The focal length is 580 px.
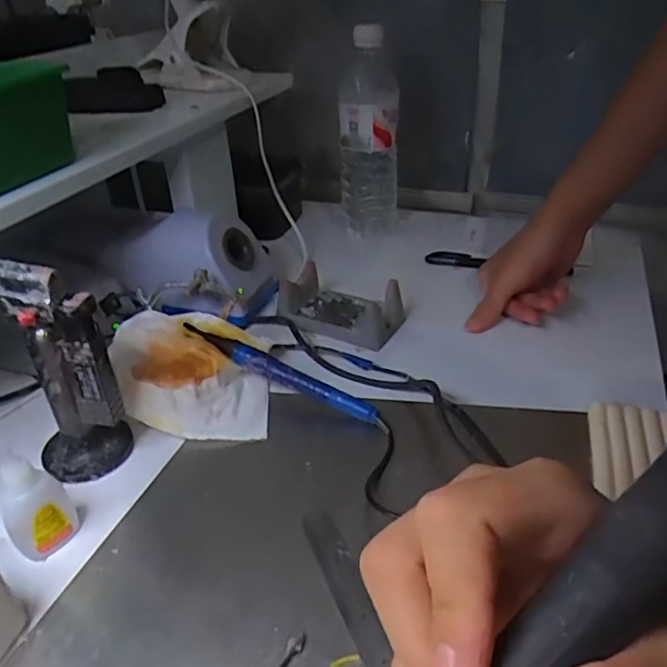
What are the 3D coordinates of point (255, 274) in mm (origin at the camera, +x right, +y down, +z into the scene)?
(-78, -58, 573)

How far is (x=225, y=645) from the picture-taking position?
0.294 metres

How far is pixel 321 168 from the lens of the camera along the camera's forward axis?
106.8cm

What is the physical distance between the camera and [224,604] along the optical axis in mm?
314

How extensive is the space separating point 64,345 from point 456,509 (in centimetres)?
29.2

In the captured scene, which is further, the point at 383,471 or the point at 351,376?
the point at 351,376

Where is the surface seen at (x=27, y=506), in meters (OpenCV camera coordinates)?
(-0.173, 0.098, 0.329)

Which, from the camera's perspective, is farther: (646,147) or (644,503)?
(646,147)

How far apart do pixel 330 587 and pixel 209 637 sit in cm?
6.8

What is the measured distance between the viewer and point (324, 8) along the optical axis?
0.748 m

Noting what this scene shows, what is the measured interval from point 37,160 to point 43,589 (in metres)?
0.283

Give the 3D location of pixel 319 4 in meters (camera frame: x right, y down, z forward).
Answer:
(-0.018, -0.431, 0.759)

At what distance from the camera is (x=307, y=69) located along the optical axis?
86.6 centimetres

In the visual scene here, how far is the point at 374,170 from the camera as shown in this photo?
0.707 meters

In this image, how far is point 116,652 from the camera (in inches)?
11.57

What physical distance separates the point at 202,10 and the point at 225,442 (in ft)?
1.701

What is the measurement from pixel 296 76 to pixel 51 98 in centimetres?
56.2

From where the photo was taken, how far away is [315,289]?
57.8 centimetres

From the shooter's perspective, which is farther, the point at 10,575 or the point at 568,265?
the point at 568,265

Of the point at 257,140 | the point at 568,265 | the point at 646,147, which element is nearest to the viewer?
the point at 646,147

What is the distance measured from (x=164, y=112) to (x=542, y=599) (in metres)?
0.614

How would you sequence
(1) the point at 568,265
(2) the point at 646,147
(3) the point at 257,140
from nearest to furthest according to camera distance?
(2) the point at 646,147, (1) the point at 568,265, (3) the point at 257,140

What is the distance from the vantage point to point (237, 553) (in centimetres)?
34.1
